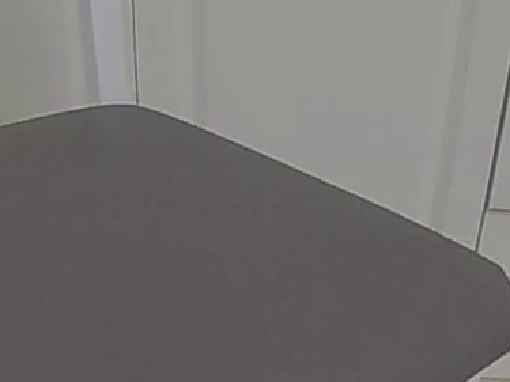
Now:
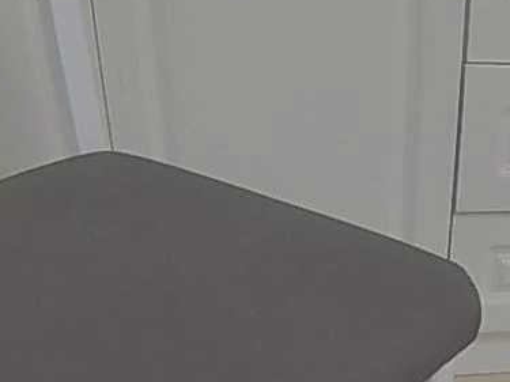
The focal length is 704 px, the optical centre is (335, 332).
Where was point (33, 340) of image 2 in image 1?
[19, 301]
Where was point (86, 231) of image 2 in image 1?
[94, 186]
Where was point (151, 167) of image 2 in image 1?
[174, 126]
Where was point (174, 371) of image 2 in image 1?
[171, 353]
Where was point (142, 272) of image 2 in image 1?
[149, 237]
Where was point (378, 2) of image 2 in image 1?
out of view
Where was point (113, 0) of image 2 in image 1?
out of view
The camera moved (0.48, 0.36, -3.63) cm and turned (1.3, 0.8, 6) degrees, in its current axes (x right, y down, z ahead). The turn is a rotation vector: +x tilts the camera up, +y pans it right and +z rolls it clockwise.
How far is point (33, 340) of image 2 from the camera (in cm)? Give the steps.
In image 1: (19, 301)
Lens distortion: too large to triangulate
Depth by eye ≈ 31.2 cm
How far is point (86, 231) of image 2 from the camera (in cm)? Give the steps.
In image 1: (94, 186)
Lens distortion: too large to triangulate
Depth by eye ≈ 40.5 cm
